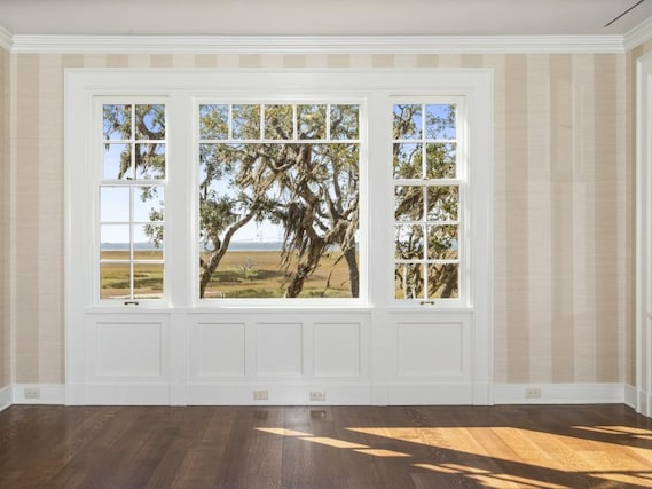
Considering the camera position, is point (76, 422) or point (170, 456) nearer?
point (170, 456)

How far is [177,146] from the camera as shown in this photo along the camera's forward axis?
472 centimetres

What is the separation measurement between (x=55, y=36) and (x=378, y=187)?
9.17ft

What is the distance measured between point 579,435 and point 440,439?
94cm

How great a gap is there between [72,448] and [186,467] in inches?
33.1

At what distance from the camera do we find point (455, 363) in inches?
188

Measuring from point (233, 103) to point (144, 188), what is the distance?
3.27 ft

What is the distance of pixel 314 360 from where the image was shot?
15.5ft

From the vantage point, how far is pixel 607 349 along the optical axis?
4806 millimetres

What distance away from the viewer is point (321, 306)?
15.9ft

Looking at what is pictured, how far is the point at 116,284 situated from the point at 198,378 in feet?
3.37

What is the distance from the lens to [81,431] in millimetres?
4019

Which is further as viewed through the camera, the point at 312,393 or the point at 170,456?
the point at 312,393

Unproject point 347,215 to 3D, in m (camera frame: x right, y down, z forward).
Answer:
(0.18, -0.24, 4.94)

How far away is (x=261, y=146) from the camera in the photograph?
488 centimetres

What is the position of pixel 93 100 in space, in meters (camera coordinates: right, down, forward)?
(-1.87, -1.16, 4.74)

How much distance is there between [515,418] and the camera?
14.4ft

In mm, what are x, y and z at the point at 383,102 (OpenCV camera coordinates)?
(457, -1136, 4757)

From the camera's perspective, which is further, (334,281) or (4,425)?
(334,281)

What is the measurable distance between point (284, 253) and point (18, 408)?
7.84 feet

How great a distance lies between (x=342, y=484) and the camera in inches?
125
